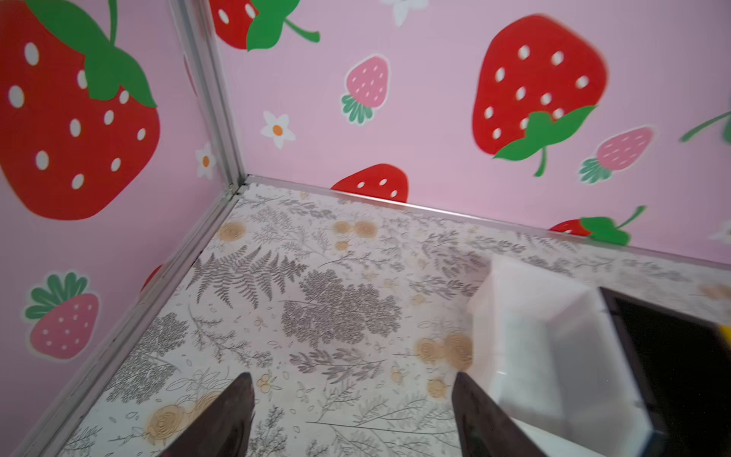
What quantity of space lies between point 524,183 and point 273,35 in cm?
42.7

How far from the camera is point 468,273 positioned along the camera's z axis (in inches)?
14.83

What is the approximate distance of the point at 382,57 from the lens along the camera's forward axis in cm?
32.5

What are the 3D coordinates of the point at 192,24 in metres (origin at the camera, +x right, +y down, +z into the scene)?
(-0.205, -0.248, 0.320)

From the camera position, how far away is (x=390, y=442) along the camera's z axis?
242mm

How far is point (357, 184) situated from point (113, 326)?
370 millimetres

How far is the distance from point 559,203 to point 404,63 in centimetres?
34.8

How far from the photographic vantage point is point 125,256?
0.356 metres

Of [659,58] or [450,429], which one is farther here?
[659,58]

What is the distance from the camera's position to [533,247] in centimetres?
42.0

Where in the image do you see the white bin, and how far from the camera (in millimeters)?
(554, 316), 336 millimeters

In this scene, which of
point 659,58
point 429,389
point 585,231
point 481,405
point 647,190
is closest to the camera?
point 481,405

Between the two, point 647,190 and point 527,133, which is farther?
point 647,190

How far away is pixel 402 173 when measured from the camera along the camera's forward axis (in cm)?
42.9

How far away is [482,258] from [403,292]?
147 mm

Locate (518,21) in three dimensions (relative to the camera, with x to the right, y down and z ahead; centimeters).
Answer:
(18.3, -22.7, 28.9)

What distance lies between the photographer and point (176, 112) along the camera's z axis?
0.379 meters

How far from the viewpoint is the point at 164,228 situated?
394mm
